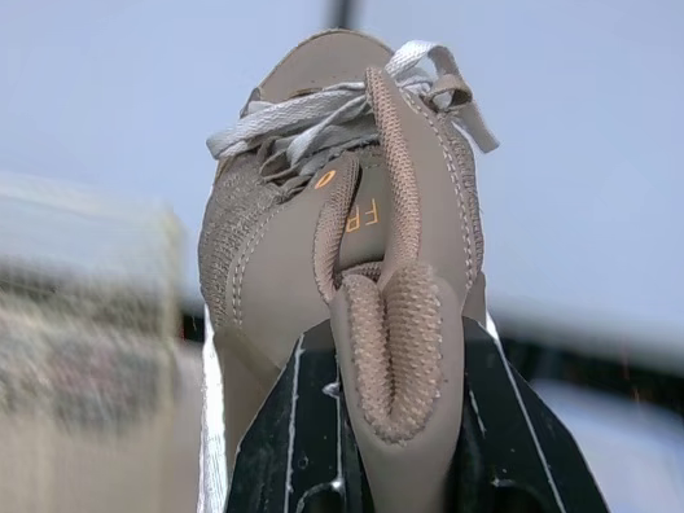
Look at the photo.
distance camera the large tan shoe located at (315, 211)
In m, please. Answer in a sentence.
It's roughly 0.108 meters from the lens.
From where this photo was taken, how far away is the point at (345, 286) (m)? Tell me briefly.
0.077 meters from the camera.
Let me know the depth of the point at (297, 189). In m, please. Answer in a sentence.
I'd estimate 0.116 meters.
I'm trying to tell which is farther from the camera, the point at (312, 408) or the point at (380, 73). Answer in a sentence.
The point at (380, 73) is more distant.
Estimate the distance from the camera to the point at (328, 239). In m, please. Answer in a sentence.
The camera is 0.102 meters from the point at (328, 239).
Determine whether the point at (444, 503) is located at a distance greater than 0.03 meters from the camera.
Yes.
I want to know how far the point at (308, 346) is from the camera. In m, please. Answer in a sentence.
The depth is 0.070 meters.
